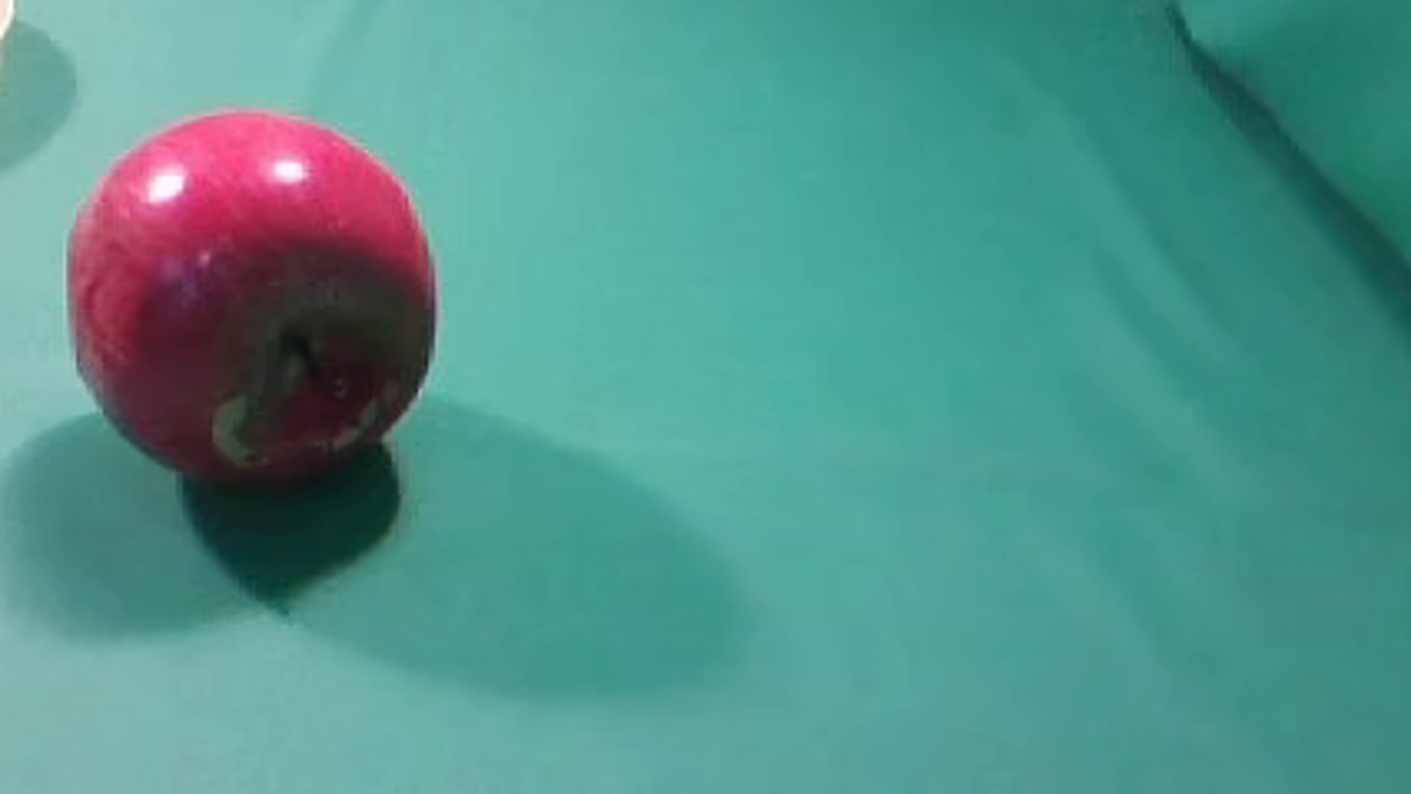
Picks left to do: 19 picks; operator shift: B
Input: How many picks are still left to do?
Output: There are 19 picks left to do.
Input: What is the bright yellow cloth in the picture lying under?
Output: The cloth is actually green rather than yellow, and it lies under an apple.
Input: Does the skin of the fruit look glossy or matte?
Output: The skin looks glossy, with bright white highlights on it.
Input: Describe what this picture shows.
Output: A shiny red apple sits on a green cloth-like surface, casting overlapping shadows, with some folds in the cloth to the right.
Input: Depth estimate for the apple at (250, 294), please.
Output: 32.7 centimeters
Input: To pick up the apple at (250, 294), how wide is it across?
Output: 7.6 centimeters
